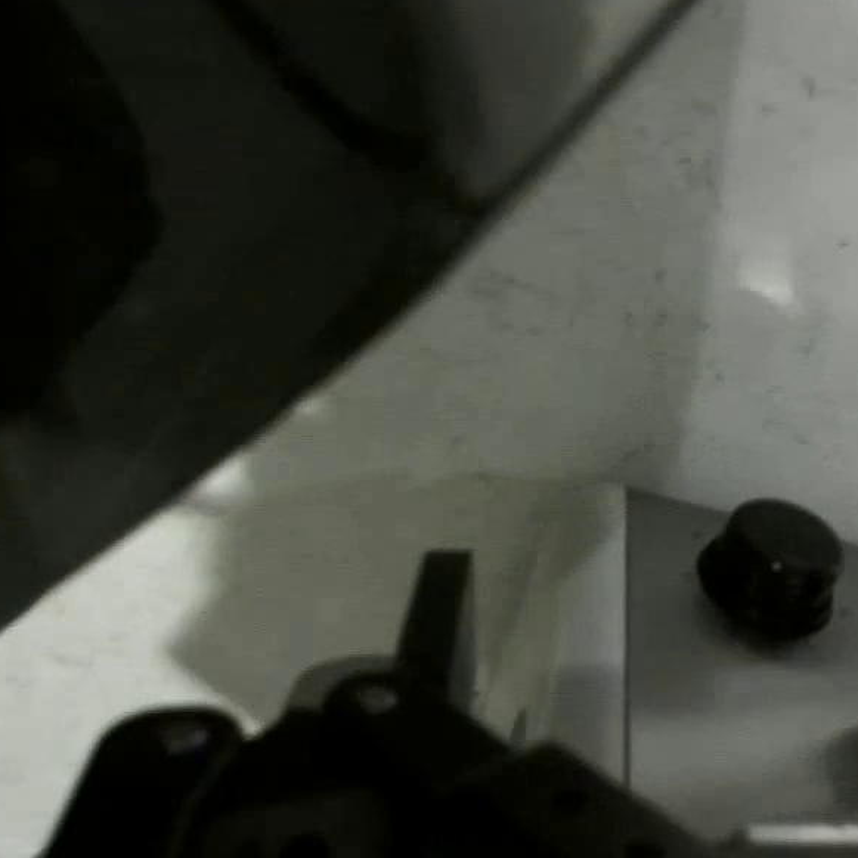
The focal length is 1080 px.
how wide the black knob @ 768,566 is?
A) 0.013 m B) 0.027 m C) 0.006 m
B
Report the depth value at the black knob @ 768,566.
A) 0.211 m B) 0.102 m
A
